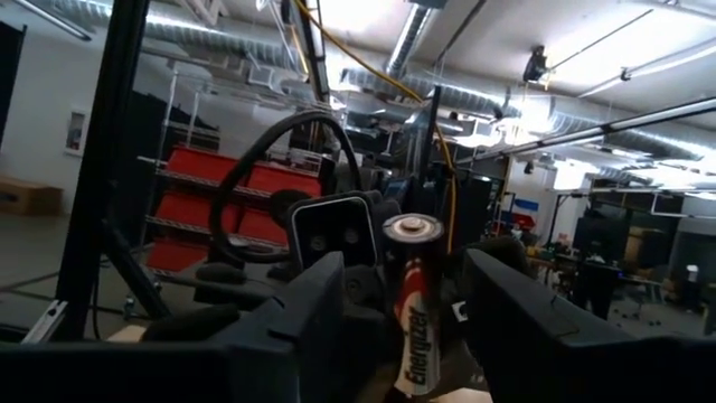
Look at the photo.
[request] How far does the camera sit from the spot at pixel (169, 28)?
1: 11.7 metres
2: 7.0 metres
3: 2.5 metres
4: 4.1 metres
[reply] 4
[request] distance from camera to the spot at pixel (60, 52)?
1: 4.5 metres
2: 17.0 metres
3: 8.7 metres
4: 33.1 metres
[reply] 1
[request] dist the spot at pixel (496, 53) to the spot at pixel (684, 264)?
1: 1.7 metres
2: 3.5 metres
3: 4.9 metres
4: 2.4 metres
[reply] 2
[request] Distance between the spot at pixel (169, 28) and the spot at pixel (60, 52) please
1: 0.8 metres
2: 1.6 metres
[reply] 2
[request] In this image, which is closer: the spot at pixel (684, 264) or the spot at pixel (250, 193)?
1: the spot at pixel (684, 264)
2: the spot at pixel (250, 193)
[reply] 2
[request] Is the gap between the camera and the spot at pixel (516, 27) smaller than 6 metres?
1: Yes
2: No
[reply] 1
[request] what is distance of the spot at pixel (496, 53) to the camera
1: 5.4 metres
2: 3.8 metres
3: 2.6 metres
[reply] 2
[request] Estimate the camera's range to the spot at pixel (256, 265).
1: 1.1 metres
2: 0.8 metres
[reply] 1
